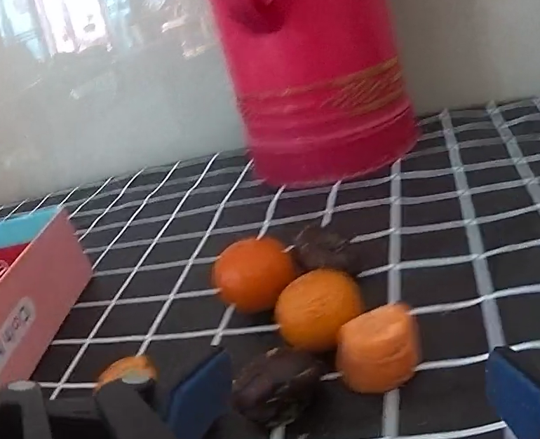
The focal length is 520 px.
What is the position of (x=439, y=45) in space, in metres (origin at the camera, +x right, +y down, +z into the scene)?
(0.163, -0.175, 0.479)

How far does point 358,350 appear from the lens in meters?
0.20

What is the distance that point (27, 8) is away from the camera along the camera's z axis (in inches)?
21.88

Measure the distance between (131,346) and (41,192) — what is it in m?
0.46

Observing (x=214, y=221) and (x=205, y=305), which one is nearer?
(x=205, y=305)

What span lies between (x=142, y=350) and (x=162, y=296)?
2.01 inches

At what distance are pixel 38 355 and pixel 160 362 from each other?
95mm

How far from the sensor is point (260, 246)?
0.28 meters

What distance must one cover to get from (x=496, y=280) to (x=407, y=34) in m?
0.32

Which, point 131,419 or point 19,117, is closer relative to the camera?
point 131,419

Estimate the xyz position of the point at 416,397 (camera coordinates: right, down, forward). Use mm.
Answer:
(58, 73, 197)

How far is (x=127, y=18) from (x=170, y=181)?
195 millimetres

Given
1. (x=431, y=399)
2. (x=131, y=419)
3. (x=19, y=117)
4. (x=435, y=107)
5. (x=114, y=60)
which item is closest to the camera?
(x=131, y=419)

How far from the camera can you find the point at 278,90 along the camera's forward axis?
389 mm

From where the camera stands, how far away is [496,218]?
11.53 inches

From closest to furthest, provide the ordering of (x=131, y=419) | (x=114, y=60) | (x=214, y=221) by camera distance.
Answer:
1. (x=131, y=419)
2. (x=214, y=221)
3. (x=114, y=60)

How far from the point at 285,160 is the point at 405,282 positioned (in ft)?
0.59

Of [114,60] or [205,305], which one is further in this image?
[114,60]

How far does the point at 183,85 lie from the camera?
22.01 inches

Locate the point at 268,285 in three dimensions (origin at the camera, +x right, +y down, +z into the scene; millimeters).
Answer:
(-1, 34, 267)

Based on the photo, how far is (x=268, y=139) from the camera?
1.372ft

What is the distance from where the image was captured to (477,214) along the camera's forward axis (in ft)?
1.00

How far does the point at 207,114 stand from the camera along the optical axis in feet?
1.86
